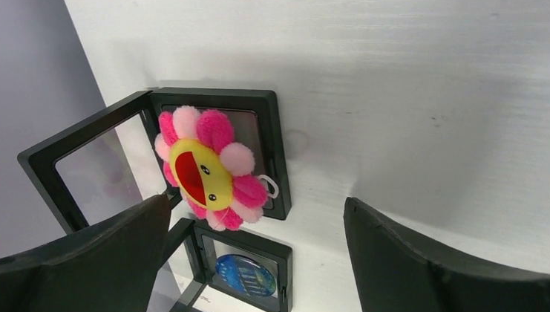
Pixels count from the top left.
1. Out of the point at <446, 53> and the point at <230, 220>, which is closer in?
It looks like the point at <446, 53> is nearer.
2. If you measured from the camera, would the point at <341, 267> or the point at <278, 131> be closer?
That would be the point at <278, 131>.
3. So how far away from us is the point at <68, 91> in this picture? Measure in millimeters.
The camera is 194 mm from the point at <68, 91>.
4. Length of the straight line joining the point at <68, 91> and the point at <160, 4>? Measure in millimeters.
That's roughly 97 mm.
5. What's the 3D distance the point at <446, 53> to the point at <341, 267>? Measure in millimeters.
I'd say 126 mm.
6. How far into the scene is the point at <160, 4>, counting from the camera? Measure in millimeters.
About 141 mm.
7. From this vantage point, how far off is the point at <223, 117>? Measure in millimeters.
About 142 mm from the camera.
